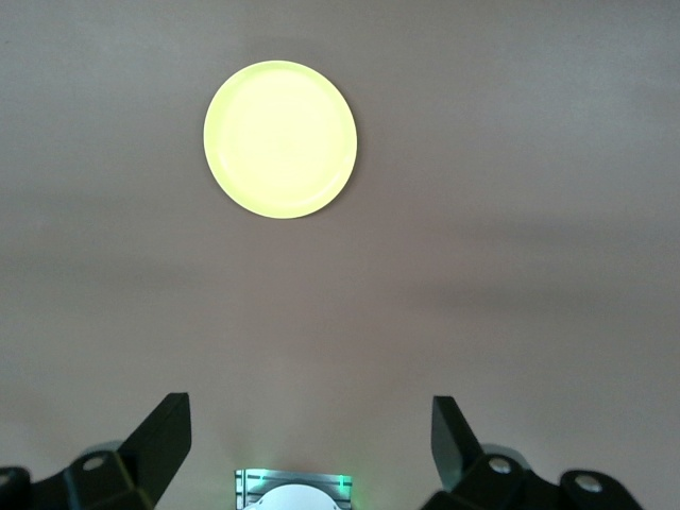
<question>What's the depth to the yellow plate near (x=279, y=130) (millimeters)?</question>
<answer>504 mm.</answer>
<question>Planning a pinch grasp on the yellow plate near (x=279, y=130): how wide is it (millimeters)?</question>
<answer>185 mm.</answer>
